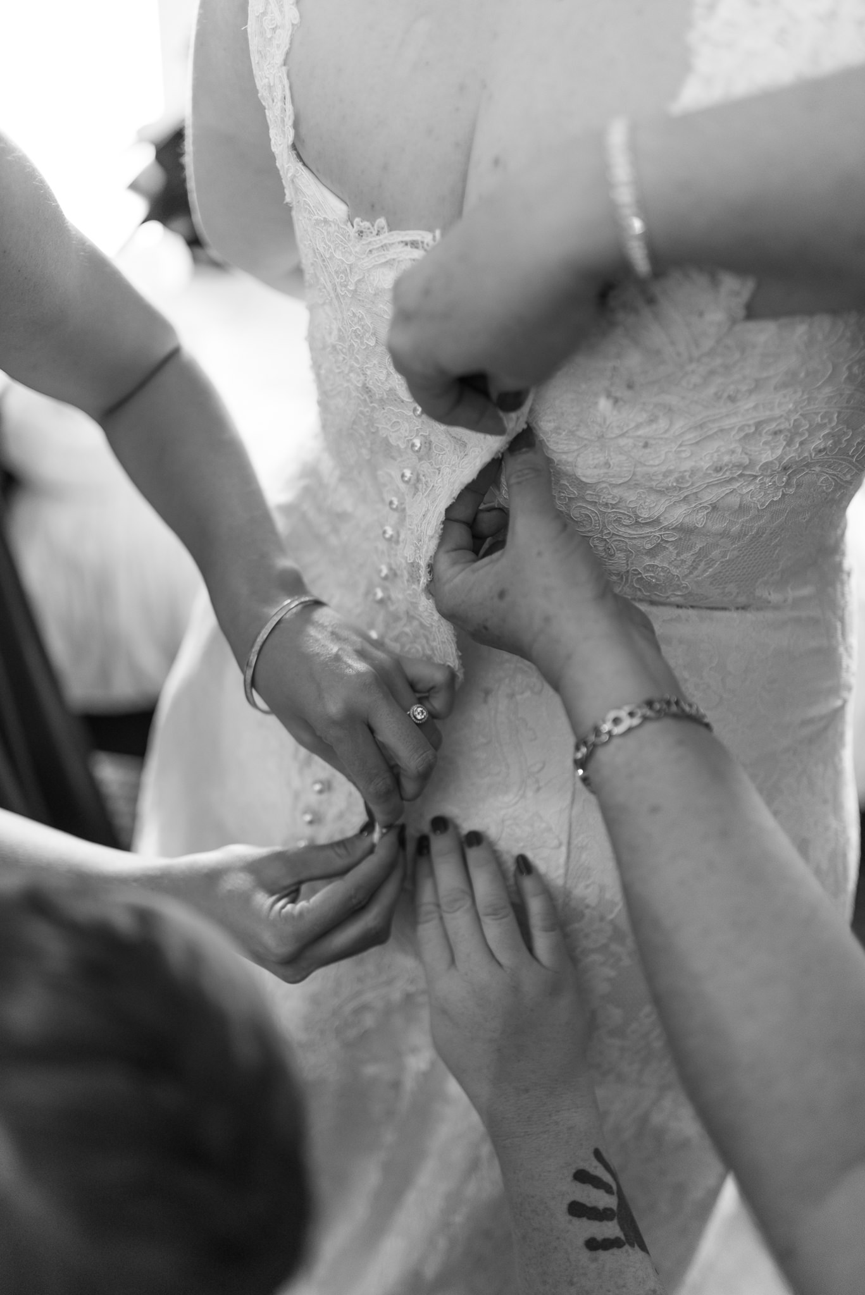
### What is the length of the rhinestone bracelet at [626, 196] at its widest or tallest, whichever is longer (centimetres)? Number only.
6.4

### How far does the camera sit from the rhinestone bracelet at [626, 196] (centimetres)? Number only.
68.4

